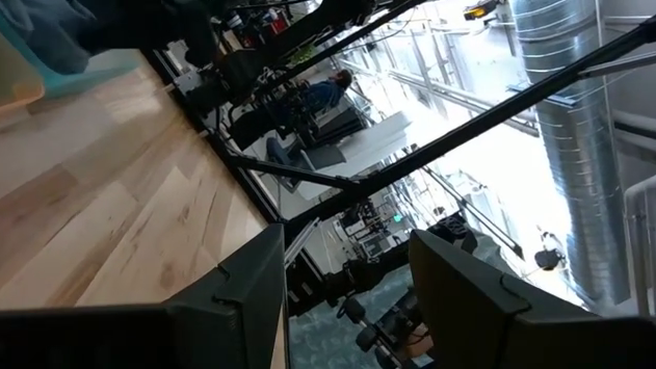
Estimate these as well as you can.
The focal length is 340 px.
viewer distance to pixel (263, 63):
25 in
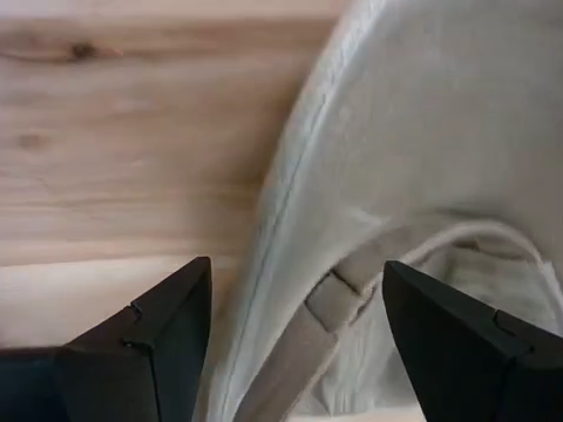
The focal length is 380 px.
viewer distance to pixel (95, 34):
4 in
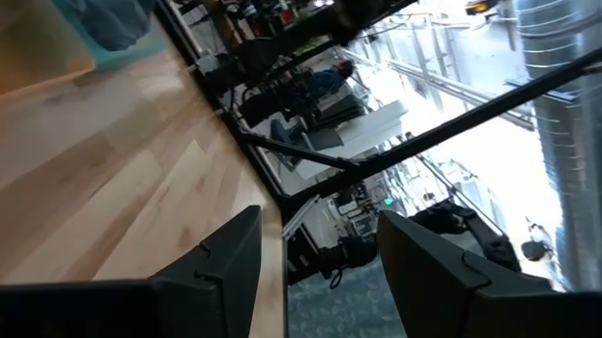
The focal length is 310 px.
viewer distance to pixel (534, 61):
94 in
